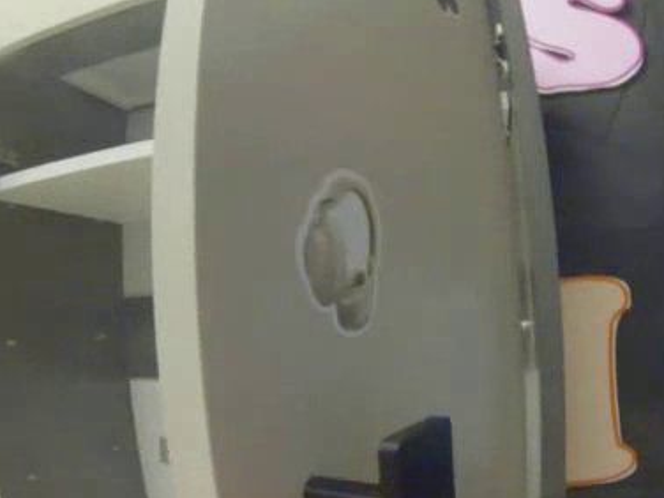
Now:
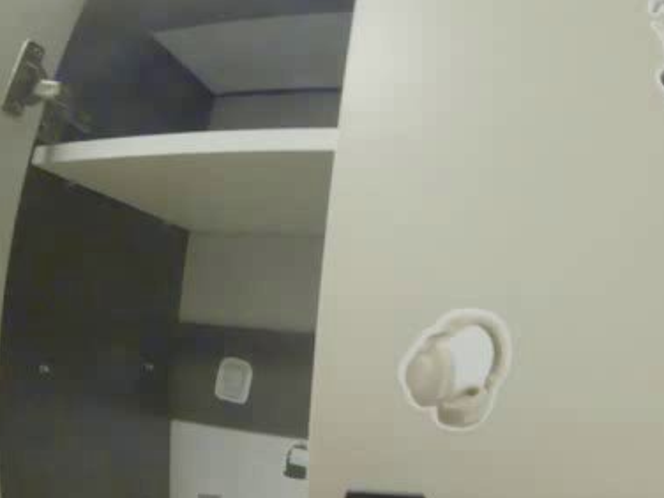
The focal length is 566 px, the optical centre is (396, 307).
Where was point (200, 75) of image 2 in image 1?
[109, 99]
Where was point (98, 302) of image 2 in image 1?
[48, 291]
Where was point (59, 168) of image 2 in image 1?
out of view
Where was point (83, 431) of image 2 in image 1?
[51, 391]
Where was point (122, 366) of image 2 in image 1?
[77, 338]
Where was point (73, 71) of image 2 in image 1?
out of view
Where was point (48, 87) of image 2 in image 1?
out of view
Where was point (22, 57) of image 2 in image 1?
out of view
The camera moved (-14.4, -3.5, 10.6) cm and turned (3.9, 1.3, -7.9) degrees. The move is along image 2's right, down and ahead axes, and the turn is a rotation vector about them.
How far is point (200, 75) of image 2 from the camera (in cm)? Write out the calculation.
Same point in image 1: (109, 99)
Lens distortion: too large to triangulate
Depth: about 53.4 cm
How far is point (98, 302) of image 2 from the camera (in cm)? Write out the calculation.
Same point in image 1: (48, 291)
Lens distortion: too large to triangulate
Depth: about 45.1 cm
